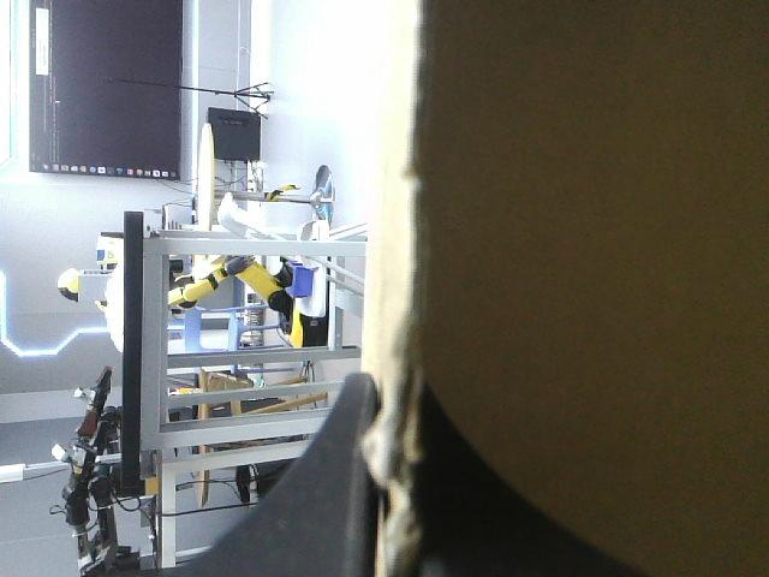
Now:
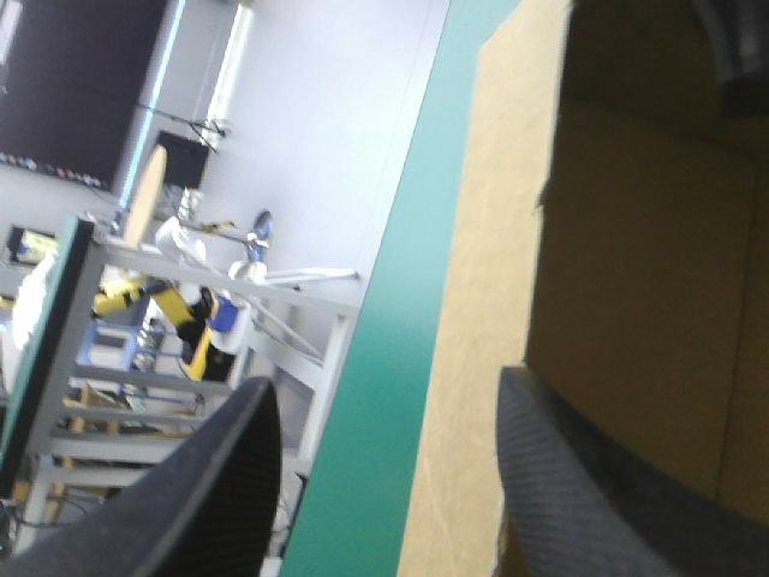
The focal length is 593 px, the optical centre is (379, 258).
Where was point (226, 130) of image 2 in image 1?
[270, 93]
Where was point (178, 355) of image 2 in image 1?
[277, 326]
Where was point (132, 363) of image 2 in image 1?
[241, 341]
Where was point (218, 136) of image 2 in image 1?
[264, 101]
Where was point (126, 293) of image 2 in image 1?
[211, 277]
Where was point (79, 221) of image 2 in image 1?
[129, 217]
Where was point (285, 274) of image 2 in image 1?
[352, 226]
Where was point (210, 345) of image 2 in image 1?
[299, 312]
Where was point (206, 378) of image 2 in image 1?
[306, 344]
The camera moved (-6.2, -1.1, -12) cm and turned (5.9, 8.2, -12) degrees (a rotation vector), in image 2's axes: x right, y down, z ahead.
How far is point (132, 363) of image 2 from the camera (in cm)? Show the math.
Same point in image 1: (241, 341)
Lens distortion: small
Without the rotation = (241, 341) rotated by (-5.9, -8.2, 12) degrees = (123, 367)
Parallax in x = 123 - 132 = -9 px, too small to triangulate
Depth by eye ~ 468.8 cm
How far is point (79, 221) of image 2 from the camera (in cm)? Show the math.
Same point in image 1: (129, 217)
Lens distortion: small
Without the rotation = (129, 217) rotated by (-5.9, -8.2, 12) degrees = (33, 213)
Parallax in x = 33 - 79 = -46 px
Pixels from centre = 33 - 379 = -346 px
Depth = (focal length * move right - pixels from centre * move ahead) / parallax = (593 * (-6.2) - (-346) * (-12)) / (-46) = (-3676.6 - 4152) / (-46) = -7828.6 / (-46) = 170.2 cm
